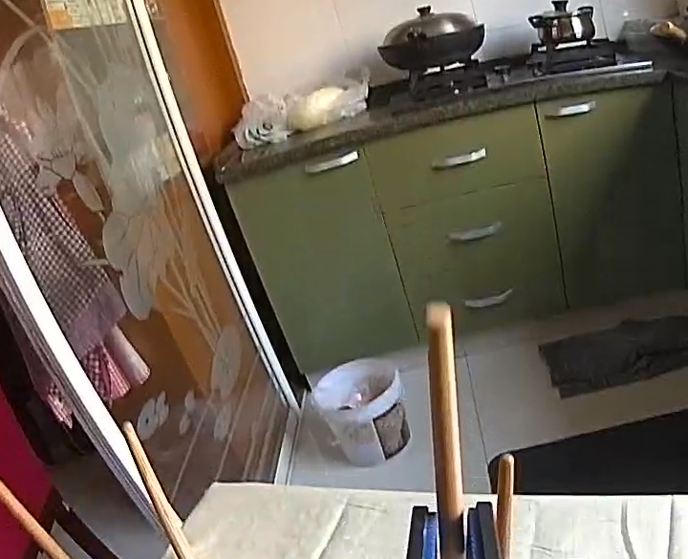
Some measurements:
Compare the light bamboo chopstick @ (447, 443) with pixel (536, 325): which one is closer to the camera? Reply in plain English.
The light bamboo chopstick @ (447, 443) is closer.
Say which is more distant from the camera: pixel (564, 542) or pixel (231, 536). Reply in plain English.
Farther: pixel (231, 536)
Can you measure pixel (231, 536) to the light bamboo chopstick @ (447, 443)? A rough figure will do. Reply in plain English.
Roughly 0.4 meters in a straight line.
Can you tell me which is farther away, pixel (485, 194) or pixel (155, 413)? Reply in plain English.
Pixel (485, 194) sits farther back.
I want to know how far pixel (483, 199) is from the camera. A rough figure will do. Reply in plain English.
It's about 1.6 meters away.
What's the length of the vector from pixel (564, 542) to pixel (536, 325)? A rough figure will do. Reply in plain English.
Approximately 1.5 meters.
